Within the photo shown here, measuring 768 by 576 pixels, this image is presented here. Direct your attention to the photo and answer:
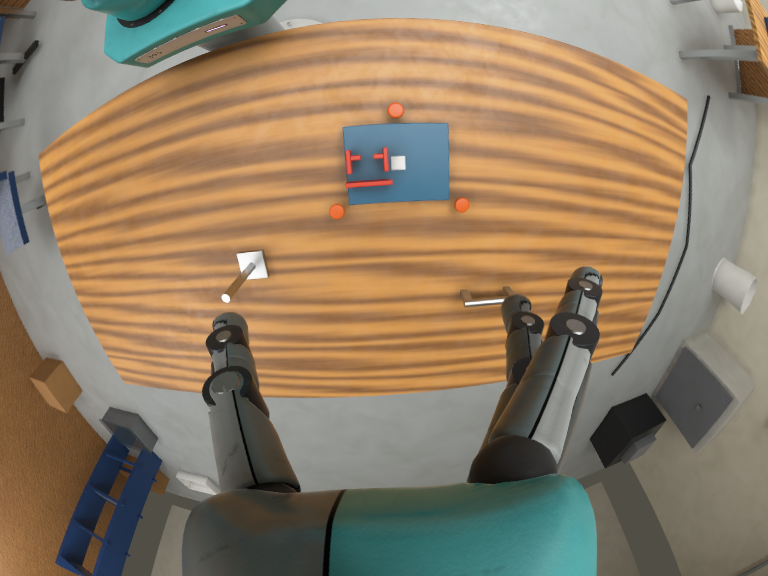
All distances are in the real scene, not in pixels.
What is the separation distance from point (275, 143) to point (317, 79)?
13.5cm

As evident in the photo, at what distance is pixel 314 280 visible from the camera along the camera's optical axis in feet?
1.901

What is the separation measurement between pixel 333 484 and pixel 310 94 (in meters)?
3.169

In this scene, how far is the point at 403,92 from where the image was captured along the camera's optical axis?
0.417 metres

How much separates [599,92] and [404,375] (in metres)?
0.813

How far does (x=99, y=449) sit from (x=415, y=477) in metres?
4.517

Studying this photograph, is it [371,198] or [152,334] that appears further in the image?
[152,334]

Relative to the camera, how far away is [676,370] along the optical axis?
188.7 cm

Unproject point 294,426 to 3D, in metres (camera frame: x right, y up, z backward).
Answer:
(-0.678, -1.049, -1.970)

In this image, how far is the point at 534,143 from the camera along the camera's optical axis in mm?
458

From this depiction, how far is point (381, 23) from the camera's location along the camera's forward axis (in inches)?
13.85

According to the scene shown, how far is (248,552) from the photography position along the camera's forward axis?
22mm

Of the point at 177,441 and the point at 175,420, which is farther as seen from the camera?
the point at 177,441

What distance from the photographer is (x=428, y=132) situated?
17.40 inches

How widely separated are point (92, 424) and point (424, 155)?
5019 mm

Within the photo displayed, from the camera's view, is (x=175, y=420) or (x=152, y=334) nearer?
(x=152, y=334)

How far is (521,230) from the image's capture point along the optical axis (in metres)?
0.543

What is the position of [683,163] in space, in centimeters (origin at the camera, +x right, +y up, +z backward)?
(83.2, 34.6, -44.6)

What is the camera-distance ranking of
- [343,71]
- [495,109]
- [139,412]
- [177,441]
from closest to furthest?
[343,71] < [495,109] < [139,412] < [177,441]

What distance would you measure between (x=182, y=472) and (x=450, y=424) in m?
3.347

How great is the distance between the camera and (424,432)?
2.051m

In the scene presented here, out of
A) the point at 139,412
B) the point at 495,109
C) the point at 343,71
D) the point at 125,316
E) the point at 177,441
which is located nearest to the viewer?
the point at 343,71

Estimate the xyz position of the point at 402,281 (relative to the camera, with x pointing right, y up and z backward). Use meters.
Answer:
(0.037, 0.013, -0.589)
